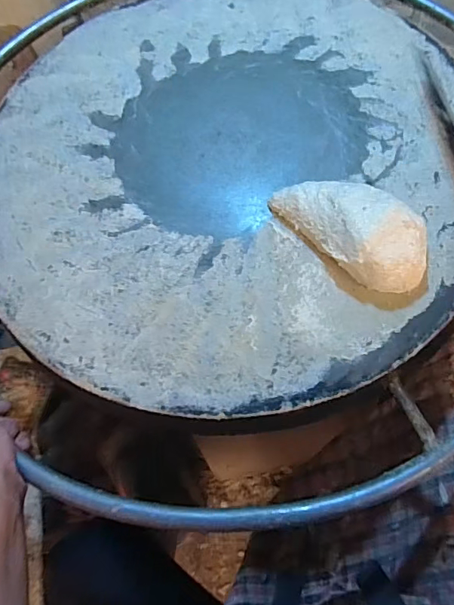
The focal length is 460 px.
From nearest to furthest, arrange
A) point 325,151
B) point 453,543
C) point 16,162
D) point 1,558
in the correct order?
point 1,558, point 453,543, point 325,151, point 16,162

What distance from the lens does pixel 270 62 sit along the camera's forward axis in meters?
0.59

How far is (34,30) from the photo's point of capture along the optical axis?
0.74 m

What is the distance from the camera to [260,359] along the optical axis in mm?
457

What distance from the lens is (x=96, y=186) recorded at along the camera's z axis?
0.56 meters

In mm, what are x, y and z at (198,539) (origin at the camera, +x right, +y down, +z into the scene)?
(-59, 583, 1214)

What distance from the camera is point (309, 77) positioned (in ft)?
1.89

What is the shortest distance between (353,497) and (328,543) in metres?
0.23

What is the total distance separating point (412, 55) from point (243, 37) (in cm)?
23.4

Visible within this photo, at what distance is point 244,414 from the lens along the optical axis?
44.6 cm

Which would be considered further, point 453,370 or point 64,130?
point 64,130

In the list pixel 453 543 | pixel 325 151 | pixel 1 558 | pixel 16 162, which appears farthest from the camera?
pixel 16 162

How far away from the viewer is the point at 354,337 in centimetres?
45.0

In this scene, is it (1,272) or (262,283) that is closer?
(262,283)

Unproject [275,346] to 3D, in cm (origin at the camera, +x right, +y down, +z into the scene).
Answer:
(5.2, 4.2, 45.9)

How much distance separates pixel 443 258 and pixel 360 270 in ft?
0.34

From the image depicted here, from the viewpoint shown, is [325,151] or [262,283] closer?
[262,283]

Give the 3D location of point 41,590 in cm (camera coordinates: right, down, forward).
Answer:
(-22.2, 35.1, 62.7)

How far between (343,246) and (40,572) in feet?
1.81

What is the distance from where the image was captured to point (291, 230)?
0.50m

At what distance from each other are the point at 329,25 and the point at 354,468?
1.990 ft

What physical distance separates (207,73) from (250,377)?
414 mm

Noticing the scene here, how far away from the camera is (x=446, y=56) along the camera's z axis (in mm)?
567
